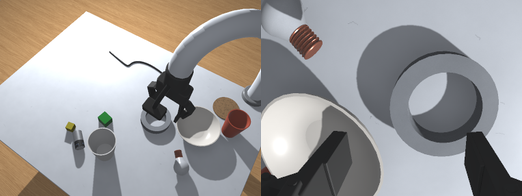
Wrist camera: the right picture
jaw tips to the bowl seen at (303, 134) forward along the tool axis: 10.0cm
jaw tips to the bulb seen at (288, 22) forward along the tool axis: 6.6cm
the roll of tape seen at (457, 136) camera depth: 22.5cm
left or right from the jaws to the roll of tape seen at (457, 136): right
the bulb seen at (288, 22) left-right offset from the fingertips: left by 11.6cm
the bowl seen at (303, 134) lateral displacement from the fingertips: left by 13.9cm
